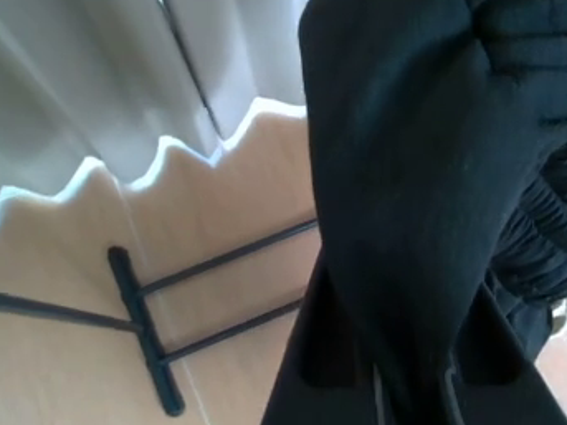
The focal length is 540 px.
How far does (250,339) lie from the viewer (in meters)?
1.259

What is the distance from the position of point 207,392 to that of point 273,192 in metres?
0.502

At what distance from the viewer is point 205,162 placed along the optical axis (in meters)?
1.398

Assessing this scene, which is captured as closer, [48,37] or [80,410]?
[48,37]

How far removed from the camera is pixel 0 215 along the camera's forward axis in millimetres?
1384

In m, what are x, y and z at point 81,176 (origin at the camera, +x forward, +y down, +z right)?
(1.397, -0.087, -0.492)

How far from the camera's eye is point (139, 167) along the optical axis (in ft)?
4.448

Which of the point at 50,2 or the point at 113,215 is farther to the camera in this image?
the point at 113,215

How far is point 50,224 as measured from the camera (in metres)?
1.370

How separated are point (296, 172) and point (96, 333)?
0.608 m

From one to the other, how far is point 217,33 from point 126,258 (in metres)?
0.564

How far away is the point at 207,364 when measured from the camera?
1249 mm

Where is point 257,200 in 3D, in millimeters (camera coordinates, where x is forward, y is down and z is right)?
(1357, -27, -63)

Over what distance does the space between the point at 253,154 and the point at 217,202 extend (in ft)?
0.510

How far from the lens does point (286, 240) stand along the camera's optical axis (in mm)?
1321

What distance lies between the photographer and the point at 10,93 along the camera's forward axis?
3.279ft

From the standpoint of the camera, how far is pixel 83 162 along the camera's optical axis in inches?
54.92

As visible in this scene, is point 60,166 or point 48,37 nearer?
point 48,37

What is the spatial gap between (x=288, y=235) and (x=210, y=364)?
352mm

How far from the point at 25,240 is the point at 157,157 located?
368 millimetres

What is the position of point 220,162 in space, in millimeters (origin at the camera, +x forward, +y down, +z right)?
(1396, -123, -155)
